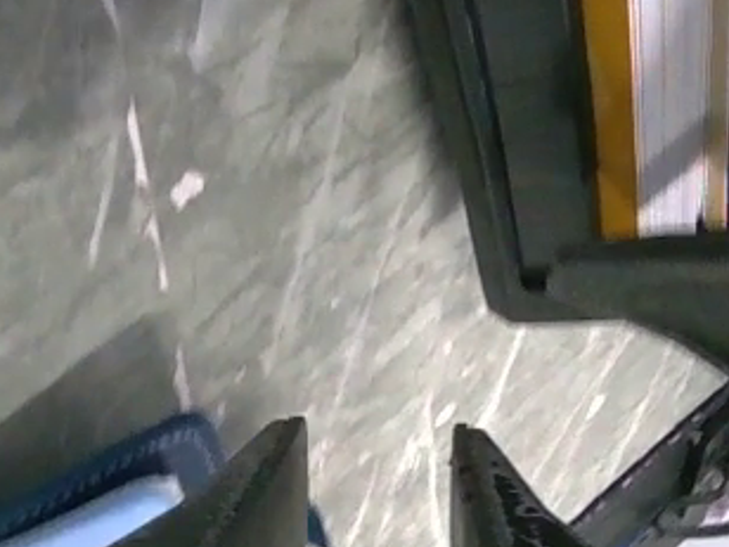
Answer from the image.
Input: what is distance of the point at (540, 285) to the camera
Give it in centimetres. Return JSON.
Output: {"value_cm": 23.6}
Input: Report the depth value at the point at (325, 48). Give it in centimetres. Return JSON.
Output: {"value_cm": 20.4}
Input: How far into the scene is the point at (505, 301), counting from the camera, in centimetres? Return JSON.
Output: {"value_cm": 24.0}
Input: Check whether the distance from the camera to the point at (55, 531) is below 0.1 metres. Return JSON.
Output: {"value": false}
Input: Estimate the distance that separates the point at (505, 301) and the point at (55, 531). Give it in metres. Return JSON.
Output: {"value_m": 0.112}
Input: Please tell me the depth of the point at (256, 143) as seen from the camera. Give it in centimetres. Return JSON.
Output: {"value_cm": 20.4}
